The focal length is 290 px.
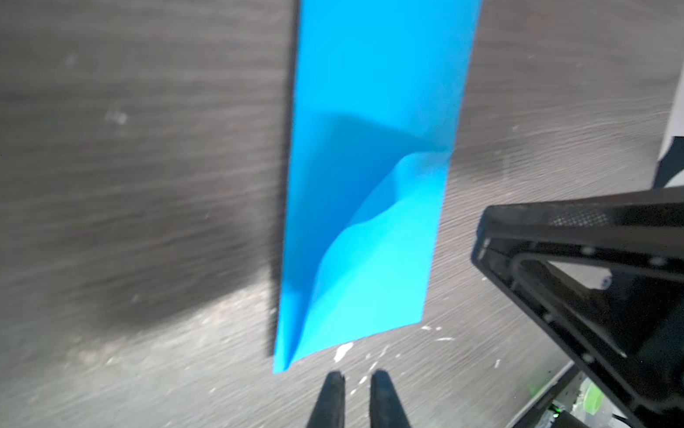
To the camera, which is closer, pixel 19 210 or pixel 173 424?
pixel 19 210

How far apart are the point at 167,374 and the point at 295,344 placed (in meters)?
0.05

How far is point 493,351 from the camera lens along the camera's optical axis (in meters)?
0.25

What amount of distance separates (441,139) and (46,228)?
0.518 ft

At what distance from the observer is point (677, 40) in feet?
1.03

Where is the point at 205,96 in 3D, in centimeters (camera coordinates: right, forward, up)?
(-4.3, 9.7, 3.5)

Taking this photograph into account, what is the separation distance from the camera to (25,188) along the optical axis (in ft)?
0.27

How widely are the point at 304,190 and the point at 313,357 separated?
7.9cm

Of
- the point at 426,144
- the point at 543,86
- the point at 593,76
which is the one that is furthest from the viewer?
the point at 593,76

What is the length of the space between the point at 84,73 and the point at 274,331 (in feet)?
0.34

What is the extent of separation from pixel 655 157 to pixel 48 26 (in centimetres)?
57.6

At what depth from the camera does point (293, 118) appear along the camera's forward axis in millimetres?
113

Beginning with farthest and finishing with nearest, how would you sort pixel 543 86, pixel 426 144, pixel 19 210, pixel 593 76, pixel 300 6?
pixel 593 76 > pixel 543 86 > pixel 426 144 > pixel 300 6 > pixel 19 210

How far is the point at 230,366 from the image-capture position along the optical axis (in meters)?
0.12

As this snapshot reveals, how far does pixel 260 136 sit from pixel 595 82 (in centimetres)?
27.5

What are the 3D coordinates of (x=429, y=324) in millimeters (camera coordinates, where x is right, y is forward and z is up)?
(58, 188, -67)

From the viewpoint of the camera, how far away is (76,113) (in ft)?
0.27

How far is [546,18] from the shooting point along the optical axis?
0.590 feet

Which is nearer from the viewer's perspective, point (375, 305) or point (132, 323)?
point (132, 323)

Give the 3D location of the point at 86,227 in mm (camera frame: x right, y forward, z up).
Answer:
(-75, 90, -4)

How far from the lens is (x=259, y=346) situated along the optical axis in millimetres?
128

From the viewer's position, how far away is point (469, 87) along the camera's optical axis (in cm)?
15.8

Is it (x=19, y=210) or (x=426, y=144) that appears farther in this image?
(x=426, y=144)
